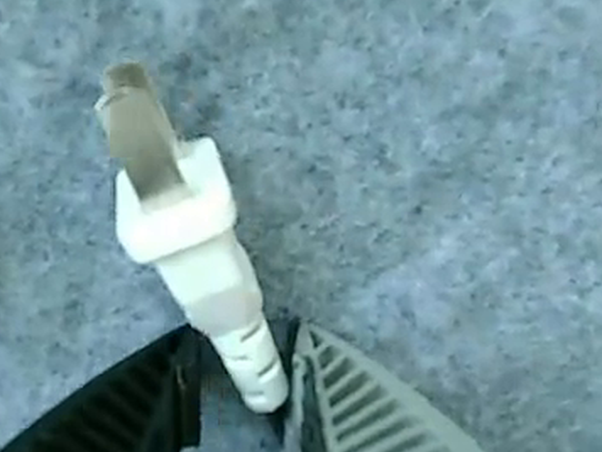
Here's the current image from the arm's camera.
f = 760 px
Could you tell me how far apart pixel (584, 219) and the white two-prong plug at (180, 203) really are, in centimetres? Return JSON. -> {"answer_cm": 6.4}
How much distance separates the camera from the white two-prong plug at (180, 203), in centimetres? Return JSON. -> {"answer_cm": 10.1}
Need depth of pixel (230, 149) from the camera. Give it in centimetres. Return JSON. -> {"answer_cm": 11.6}
